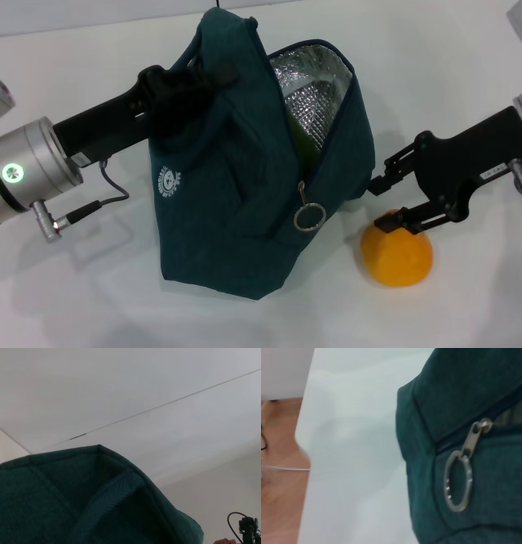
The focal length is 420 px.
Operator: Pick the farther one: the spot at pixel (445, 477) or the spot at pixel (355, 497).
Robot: That would be the spot at pixel (355, 497).
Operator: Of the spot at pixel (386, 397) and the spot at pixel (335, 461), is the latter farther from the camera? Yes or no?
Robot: No
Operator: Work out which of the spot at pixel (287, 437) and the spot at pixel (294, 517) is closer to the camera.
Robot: That would be the spot at pixel (294, 517).
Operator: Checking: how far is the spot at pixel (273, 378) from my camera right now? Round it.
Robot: Roughly 183 cm from the viewpoint.
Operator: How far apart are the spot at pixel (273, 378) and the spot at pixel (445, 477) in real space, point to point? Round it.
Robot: About 172 cm apart.
